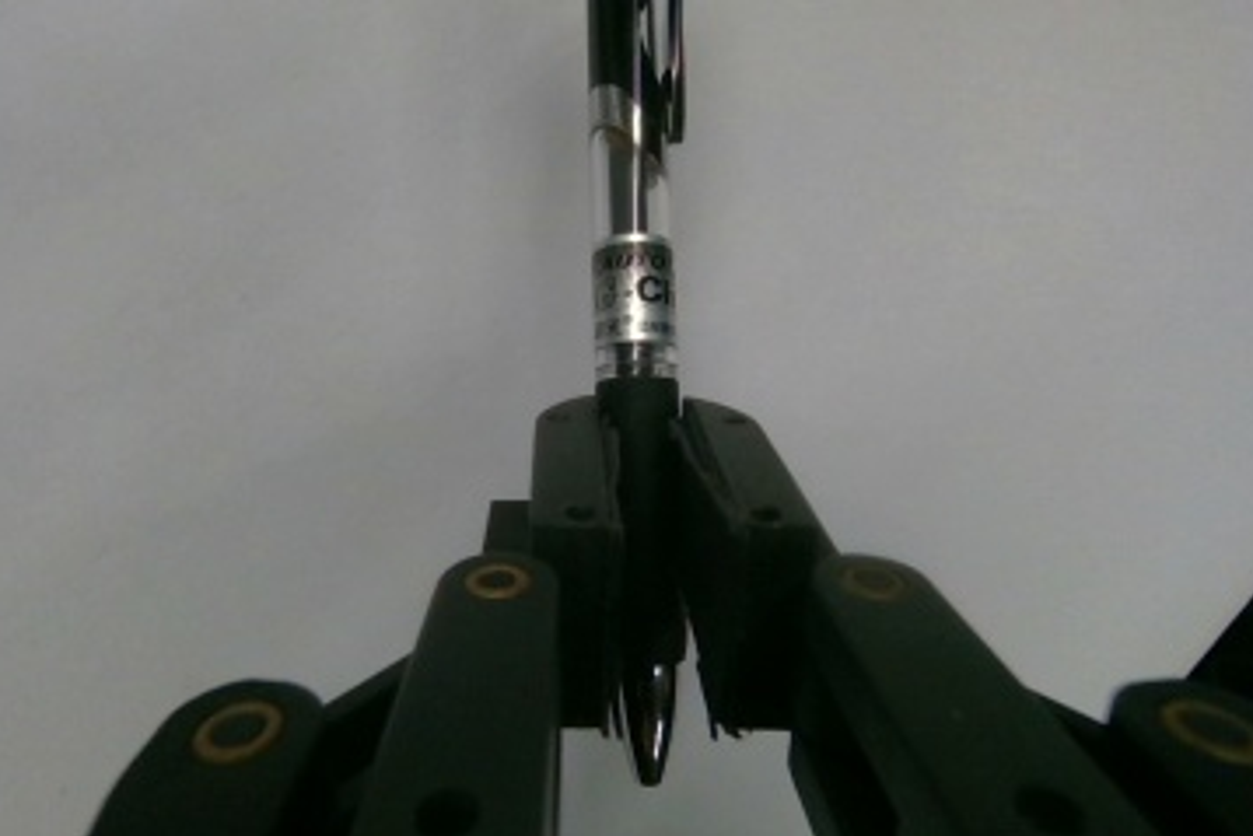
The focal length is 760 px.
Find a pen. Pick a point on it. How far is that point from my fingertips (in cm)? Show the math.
Where the fingertips would meet: at (629, 470), depth: about 11.4 cm
Pen: at (631, 47), depth: about 9.9 cm
Ahead = object depth - fingertip depth = 9.9 - 11.4 = -1.5 cm
Right of the fingertips: about -0.1 cm
Down from the fingertips: about -5.6 cm
Total distance = sqrt(ahead^2 + right^2 + down^2) = sqrt((-1.5)^2 + (-0.1)^2 + (-5.6)^2) = 5.8 cm
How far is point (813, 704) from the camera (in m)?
0.074
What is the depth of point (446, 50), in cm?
15.2
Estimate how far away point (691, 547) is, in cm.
9.1
